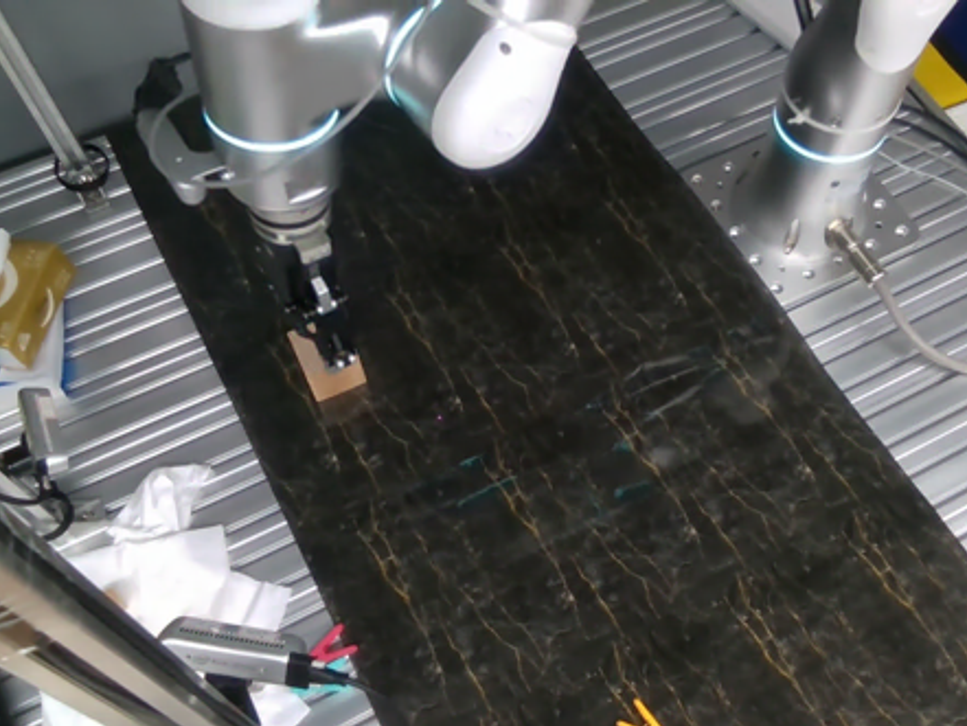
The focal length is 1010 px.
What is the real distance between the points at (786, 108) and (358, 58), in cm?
52.1
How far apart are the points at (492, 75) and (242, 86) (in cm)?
17.6
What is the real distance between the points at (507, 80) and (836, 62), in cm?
42.5
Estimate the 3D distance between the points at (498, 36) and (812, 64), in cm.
44.2
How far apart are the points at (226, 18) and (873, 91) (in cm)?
62.0
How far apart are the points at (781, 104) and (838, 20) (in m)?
0.146
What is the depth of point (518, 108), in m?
0.712
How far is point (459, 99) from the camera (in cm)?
68.8
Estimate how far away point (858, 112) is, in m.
1.014
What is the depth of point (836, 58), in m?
0.968
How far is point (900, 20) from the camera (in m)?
0.900
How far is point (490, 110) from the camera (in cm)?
69.6
